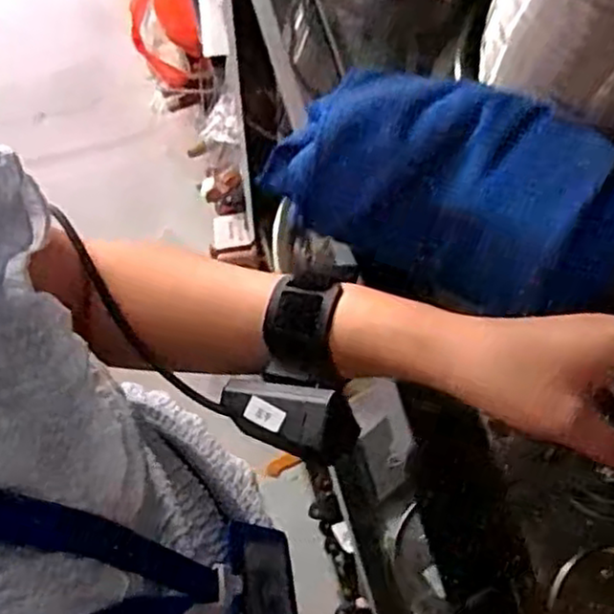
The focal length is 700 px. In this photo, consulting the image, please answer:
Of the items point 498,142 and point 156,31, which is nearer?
point 498,142

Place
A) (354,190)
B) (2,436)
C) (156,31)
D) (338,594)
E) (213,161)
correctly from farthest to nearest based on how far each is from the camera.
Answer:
1. (156,31)
2. (213,161)
3. (338,594)
4. (354,190)
5. (2,436)

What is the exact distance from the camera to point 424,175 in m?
0.38

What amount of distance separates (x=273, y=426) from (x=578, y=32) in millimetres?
231

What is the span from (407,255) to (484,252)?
43 millimetres

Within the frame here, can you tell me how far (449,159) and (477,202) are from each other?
0.093 feet

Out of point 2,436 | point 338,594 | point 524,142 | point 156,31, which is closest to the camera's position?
point 2,436

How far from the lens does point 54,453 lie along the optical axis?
0.732 ft

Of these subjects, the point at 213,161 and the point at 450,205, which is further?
the point at 213,161

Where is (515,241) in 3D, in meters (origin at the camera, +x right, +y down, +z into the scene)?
(0.113, -0.033, 0.390)

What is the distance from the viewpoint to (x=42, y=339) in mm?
235

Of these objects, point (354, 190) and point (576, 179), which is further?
point (354, 190)

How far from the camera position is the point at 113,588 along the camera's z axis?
23.2cm

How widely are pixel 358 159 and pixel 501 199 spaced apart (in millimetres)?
78

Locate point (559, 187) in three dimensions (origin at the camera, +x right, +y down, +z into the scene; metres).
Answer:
(0.127, -0.057, 0.367)

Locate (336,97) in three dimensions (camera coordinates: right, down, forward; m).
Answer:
(0.015, -0.108, 0.391)

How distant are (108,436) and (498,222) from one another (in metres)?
0.24

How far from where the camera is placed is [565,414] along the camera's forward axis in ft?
0.97

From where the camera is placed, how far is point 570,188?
36.7 cm

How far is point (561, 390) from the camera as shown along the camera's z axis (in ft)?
0.98

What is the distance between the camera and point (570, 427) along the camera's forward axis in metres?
0.30

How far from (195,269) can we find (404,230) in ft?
0.39

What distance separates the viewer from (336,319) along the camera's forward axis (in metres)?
0.33
